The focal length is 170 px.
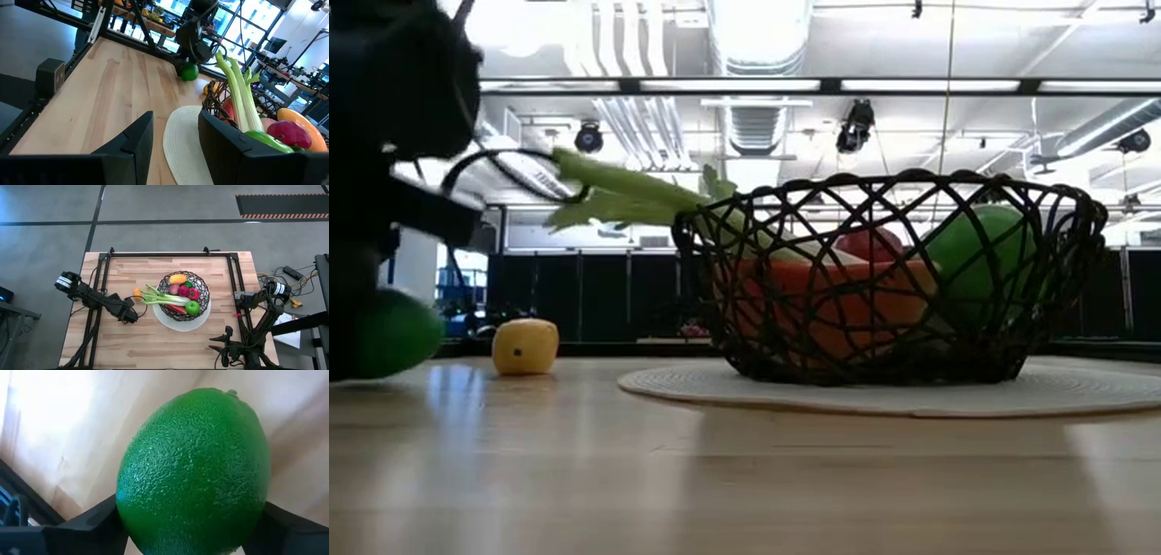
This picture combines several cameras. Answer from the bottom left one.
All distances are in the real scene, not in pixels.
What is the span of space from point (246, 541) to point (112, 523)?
64 mm

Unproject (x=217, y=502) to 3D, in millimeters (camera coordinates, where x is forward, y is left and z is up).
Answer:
(58, -18, -14)

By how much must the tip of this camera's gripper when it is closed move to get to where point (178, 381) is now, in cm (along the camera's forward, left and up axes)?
(3.7, -0.1, 9.2)

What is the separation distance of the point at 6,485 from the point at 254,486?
302 mm

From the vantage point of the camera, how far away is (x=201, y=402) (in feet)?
0.21

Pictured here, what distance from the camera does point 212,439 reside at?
0.06 m

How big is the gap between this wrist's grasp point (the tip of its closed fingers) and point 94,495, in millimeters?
140

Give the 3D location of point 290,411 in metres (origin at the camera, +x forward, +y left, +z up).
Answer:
(0.128, -0.097, 0.041)

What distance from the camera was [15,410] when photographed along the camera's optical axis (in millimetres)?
212

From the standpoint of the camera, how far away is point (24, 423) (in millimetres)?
212

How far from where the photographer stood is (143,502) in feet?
0.21

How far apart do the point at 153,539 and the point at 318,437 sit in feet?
0.48

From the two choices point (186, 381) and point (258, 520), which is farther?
point (186, 381)

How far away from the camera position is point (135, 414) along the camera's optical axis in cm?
16.5

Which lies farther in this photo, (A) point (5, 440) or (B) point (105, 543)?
(A) point (5, 440)

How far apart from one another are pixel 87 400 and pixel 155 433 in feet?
0.49

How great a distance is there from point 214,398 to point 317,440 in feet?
0.38

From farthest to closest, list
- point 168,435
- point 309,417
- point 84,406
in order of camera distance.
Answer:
point 84,406 → point 309,417 → point 168,435

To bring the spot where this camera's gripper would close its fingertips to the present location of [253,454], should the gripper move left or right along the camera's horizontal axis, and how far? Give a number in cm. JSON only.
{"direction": "right", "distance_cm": 2.3}

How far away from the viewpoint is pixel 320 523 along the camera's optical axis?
0.14 m

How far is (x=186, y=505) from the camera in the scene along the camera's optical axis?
0.194 ft

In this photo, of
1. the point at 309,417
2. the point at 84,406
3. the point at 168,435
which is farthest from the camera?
the point at 84,406

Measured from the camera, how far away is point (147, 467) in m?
0.06

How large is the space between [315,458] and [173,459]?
13.6 cm

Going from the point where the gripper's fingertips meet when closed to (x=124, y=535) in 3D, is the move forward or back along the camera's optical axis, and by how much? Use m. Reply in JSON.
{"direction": "back", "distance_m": 0.027}

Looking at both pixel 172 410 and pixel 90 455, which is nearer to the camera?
pixel 172 410

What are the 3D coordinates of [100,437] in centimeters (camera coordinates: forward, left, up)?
(18.3, 7.2, 3.0)
